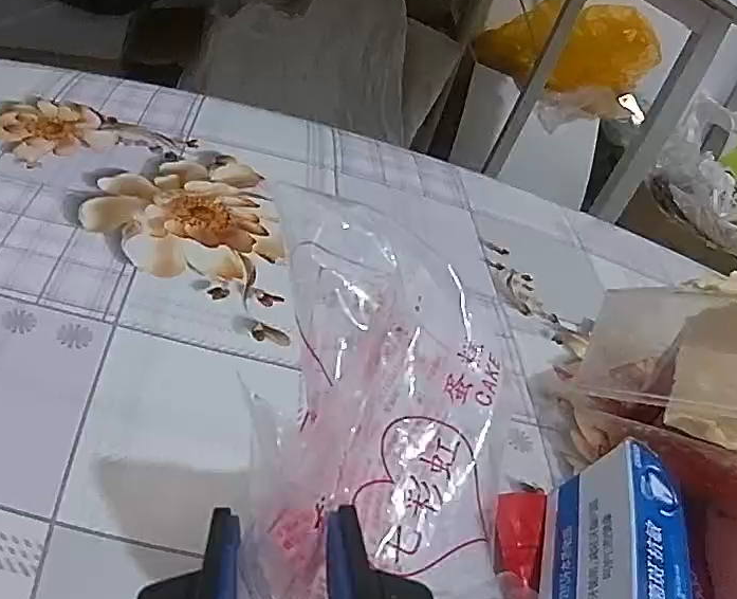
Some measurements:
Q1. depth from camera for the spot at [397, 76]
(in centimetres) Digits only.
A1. 124.6

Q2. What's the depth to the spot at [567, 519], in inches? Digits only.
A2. 9.2

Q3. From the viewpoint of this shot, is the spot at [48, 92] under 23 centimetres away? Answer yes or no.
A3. No.

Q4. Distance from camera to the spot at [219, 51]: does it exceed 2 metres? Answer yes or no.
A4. No.

